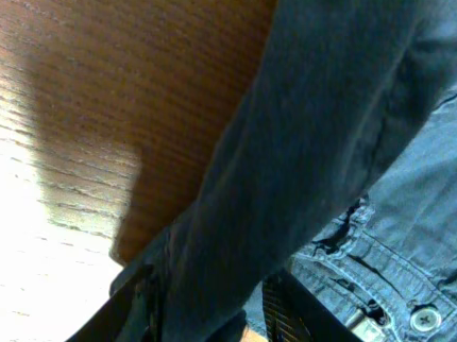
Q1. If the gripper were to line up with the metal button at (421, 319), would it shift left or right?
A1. right

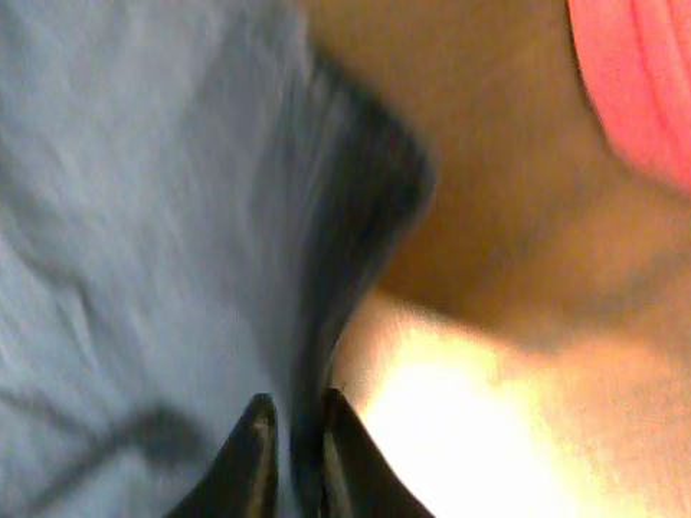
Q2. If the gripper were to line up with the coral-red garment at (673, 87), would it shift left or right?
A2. right

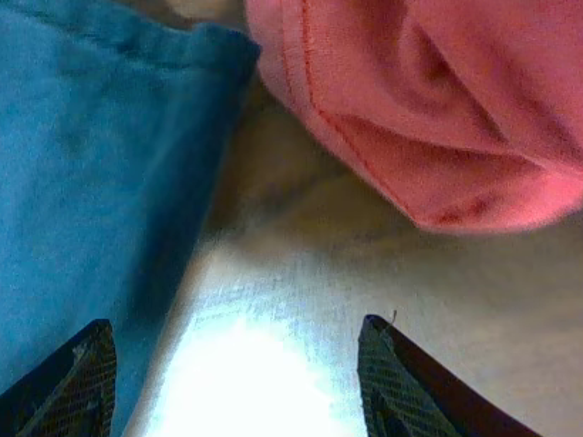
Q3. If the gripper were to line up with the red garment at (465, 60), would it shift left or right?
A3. right

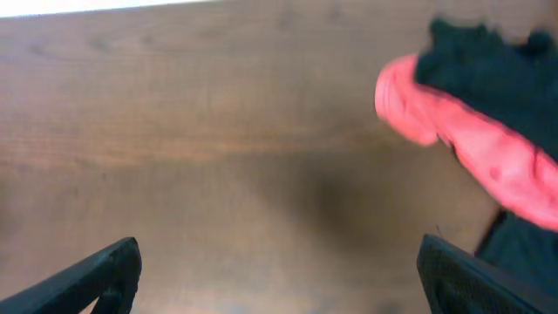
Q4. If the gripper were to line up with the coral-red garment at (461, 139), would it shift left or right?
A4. right

